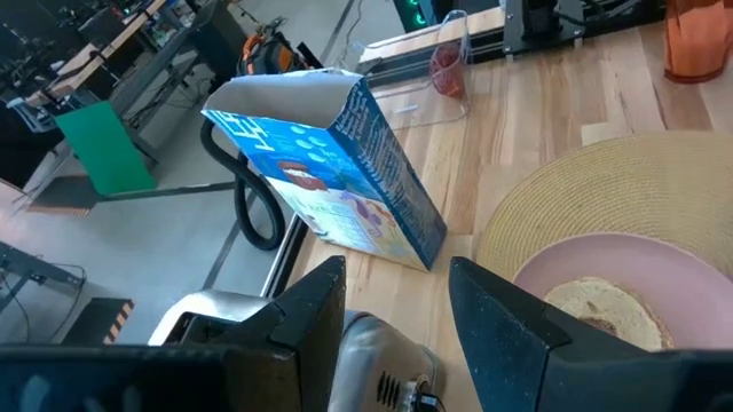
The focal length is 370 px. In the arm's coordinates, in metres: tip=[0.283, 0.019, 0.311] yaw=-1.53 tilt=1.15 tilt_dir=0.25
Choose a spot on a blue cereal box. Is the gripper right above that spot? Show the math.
Blue cereal box: pixel (343, 172)
Where the gripper would land: below the image
Gap right in the image ≈ -0.095 m
Gap up in the image ≈ 0.210 m
Image right, in the arm's axes = (cos(yaw), sin(yaw)) = (cos(-1.53), sin(-1.53)) = (0.041, -0.999)
Image up, in the arm's axes = (-sin(yaw), cos(yaw)) = (0.999, 0.041)
Move = gap right × image right + gap up × image up = -0.095 × (0.041, -0.999) + 0.210 × (0.999, 0.041) = (0.206, 0.104) m
New position = tip + move = (0.283, 0.019) + (0.206, 0.104) = (0.489, 0.123) m
Length of the move = √(0.206² + 0.104²) = 0.231 m
Lined up (within 0.02 m)? 0.231 ≥ 0.02, so no
